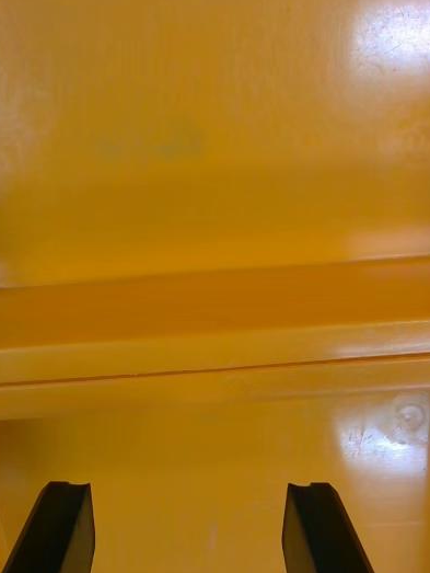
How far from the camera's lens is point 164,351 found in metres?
0.165

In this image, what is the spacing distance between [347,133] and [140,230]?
10.8 centimetres

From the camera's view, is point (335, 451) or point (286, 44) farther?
point (335, 451)

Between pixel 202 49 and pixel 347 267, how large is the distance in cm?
12.3

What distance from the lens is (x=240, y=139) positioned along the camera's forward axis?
0.663 feet

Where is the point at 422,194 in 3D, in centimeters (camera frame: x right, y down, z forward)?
(10.1, -4.5, 21.6)

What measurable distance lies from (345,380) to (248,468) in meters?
0.119

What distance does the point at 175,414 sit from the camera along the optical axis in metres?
0.248

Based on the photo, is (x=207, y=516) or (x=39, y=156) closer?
(x=39, y=156)

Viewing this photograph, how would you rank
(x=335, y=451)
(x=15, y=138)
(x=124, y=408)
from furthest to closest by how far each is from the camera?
(x=335, y=451)
(x=15, y=138)
(x=124, y=408)

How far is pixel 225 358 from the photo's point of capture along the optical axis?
0.168 m

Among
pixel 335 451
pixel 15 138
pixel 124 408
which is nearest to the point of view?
pixel 124 408

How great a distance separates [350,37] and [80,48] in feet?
0.390

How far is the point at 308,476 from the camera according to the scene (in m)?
0.268

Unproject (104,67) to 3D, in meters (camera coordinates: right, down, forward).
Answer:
(-0.049, -0.098, 0.189)

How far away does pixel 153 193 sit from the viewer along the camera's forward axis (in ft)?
0.682

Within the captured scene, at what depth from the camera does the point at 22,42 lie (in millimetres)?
183

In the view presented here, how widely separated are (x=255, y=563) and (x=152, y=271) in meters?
0.213

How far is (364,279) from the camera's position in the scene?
0.206 metres

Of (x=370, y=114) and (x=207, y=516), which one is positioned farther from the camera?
(x=207, y=516)

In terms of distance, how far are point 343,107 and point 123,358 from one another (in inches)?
5.85

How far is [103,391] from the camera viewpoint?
6.66 inches

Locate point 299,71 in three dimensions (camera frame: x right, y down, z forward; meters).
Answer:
(0.038, -0.096, 0.194)
